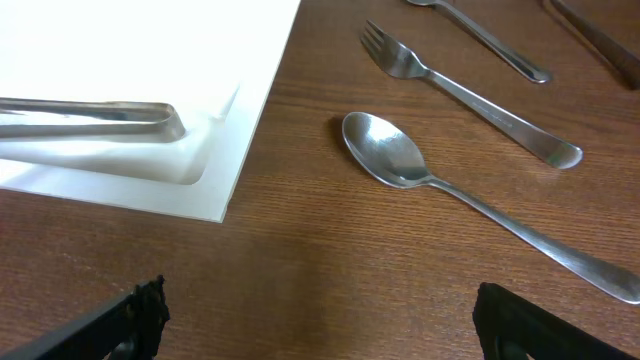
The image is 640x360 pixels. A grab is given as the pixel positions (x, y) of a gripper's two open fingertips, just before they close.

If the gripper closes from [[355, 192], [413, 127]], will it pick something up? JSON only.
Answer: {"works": true}

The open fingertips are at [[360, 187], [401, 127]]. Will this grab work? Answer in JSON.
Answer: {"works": true}

